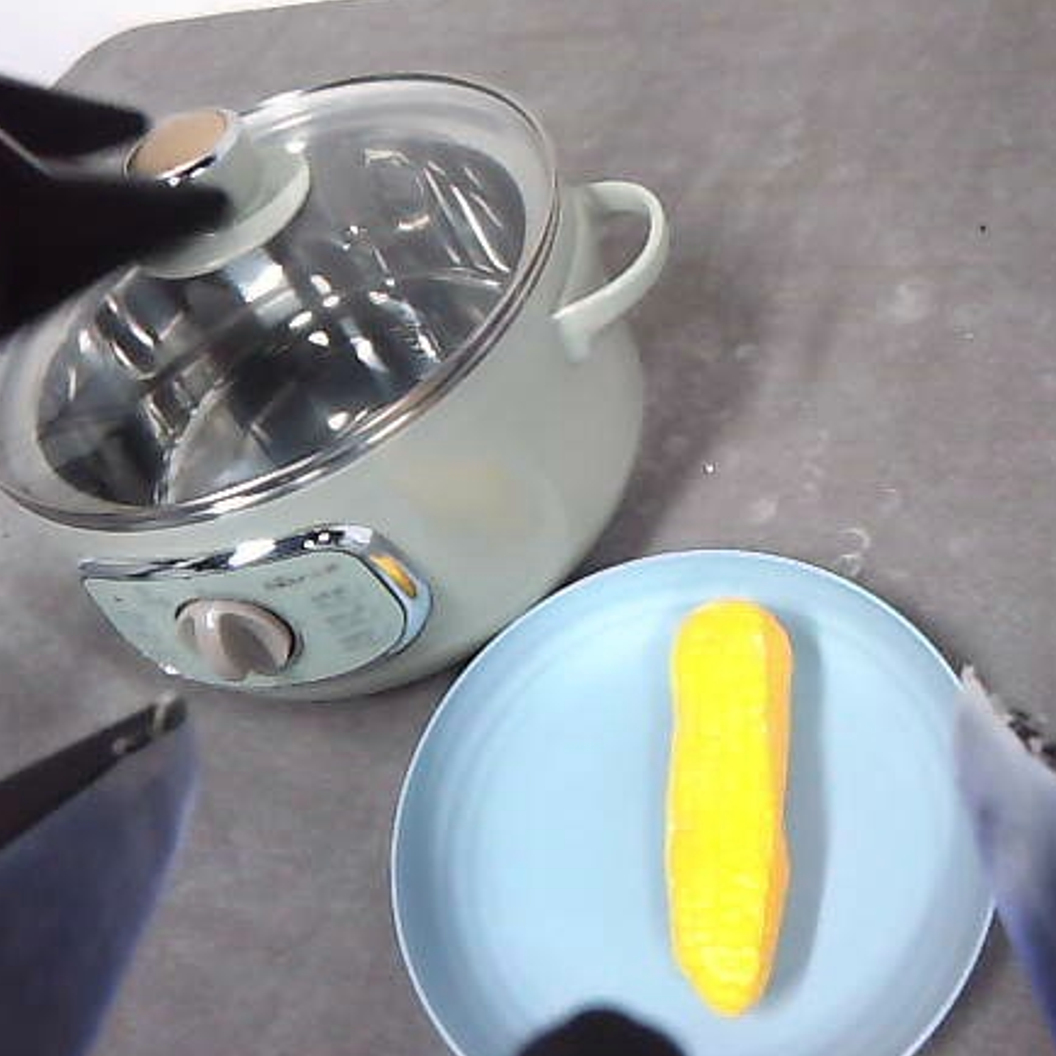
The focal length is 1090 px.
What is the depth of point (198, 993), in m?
0.39
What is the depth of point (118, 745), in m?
0.11
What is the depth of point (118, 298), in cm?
47.2
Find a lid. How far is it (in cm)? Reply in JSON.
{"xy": [227, 371], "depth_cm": 49.9}
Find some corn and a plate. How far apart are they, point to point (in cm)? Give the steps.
Corn: pixel (728, 869), depth ≈ 32.8 cm
Plate: pixel (529, 894), depth ≈ 37.5 cm
Difference in the image plane ≈ 6.6 cm
Depth difference = 37.5 - 32.8 = 4.7 cm
Distance = √(difference in the image plane² + depth difference²) = √(6.6² + 4.7²) = 8.1 cm
